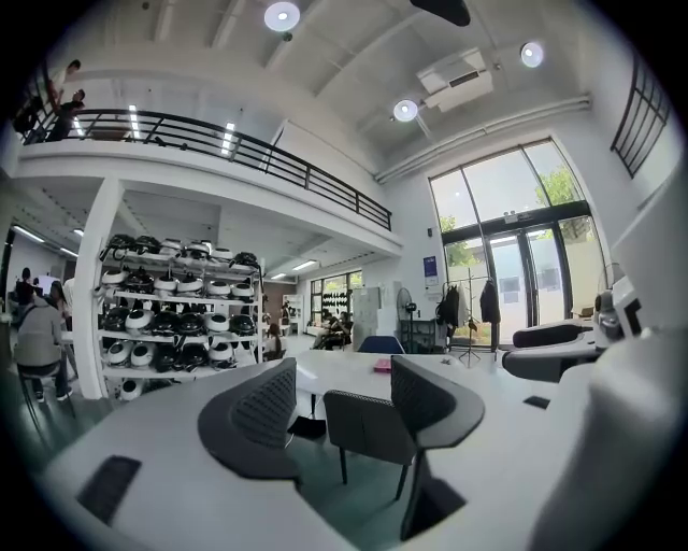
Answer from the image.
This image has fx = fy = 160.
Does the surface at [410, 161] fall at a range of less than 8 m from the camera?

yes

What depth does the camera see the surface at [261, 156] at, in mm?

2335 mm

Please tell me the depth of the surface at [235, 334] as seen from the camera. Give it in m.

1.700 m

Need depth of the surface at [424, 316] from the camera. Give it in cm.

368.1 cm

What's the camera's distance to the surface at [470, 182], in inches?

127.5 in

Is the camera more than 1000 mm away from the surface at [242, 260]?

yes

